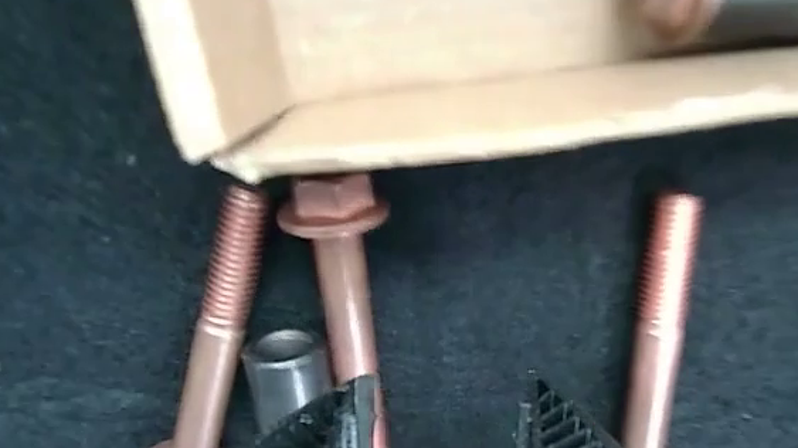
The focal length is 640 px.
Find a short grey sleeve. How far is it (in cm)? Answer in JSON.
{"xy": [282, 372], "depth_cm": 14.0}
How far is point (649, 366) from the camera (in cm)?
14.5
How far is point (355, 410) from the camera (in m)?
0.124
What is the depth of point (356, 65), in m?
0.132
